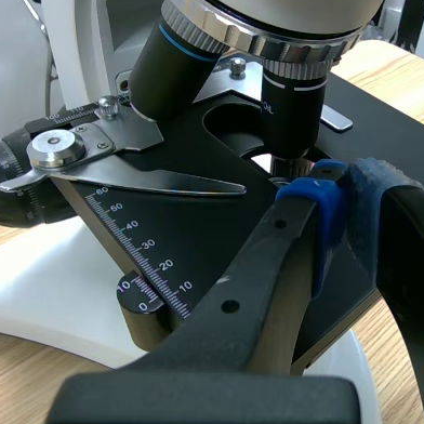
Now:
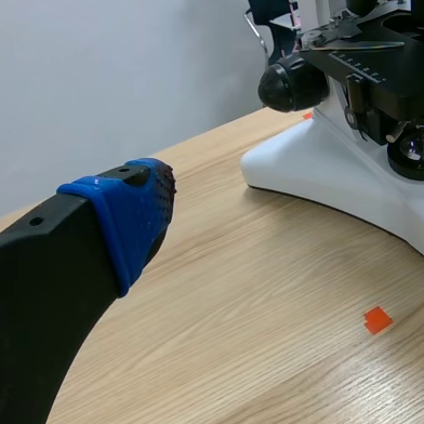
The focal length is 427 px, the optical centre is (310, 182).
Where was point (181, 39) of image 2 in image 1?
out of view
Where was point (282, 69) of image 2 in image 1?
[12, 160]
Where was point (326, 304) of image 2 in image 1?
out of view
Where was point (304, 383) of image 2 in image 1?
out of view
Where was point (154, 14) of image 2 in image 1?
out of view
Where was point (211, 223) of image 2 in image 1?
out of view
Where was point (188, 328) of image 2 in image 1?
out of view
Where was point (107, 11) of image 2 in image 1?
out of view
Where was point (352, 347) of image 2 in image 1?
out of view
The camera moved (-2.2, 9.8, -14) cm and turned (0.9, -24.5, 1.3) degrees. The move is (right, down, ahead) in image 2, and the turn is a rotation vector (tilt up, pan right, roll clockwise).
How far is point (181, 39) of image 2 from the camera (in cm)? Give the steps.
Same point in image 1: out of view, so can't triangulate
Depth by eye ~ 146.6 cm
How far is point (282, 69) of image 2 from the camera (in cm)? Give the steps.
Same point in image 1: (12, 160)
Lens distortion: too large to triangulate
Depth by eye ~ 38.2 cm
